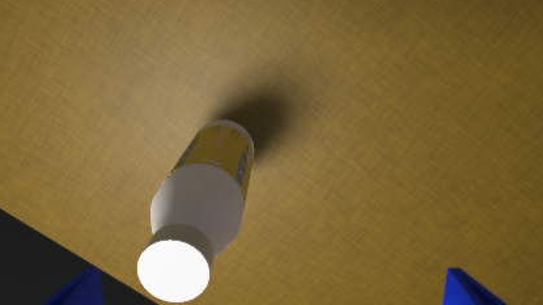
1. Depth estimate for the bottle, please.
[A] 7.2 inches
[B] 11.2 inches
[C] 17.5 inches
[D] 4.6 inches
[A]
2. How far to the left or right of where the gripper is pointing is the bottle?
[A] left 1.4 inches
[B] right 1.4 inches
[A]
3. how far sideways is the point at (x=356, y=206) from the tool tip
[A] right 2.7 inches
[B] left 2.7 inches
[A]
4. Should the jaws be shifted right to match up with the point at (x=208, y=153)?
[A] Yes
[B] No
[B]
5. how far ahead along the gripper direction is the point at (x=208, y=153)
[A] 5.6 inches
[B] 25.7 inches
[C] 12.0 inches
[A]
